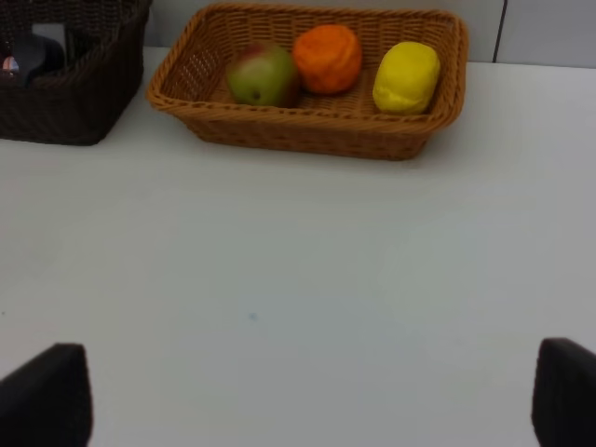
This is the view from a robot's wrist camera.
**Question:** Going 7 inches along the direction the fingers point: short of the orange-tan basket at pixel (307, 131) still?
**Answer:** Yep

